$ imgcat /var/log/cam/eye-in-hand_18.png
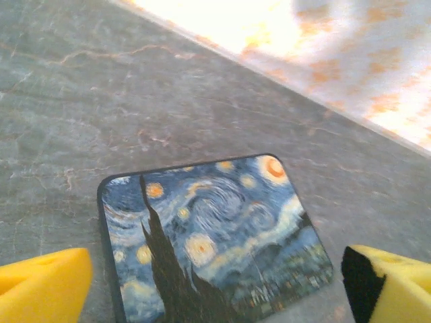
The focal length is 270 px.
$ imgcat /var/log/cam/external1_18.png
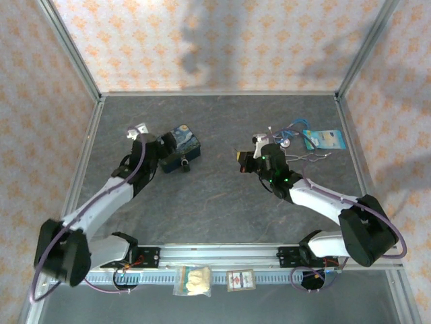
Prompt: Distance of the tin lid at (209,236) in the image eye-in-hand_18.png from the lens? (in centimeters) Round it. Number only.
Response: 20

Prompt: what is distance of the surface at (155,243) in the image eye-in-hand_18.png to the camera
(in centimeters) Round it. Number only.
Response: 18

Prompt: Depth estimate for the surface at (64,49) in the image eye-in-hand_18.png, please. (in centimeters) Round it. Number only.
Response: 33

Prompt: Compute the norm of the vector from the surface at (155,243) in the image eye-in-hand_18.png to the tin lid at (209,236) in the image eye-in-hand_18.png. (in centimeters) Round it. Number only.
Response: 4

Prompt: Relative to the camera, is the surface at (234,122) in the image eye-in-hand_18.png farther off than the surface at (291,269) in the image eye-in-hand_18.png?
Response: yes

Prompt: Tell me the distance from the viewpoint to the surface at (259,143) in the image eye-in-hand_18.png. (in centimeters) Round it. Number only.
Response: 38

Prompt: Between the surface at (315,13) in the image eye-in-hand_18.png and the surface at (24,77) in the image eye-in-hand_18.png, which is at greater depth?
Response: surface at (315,13) in the image eye-in-hand_18.png

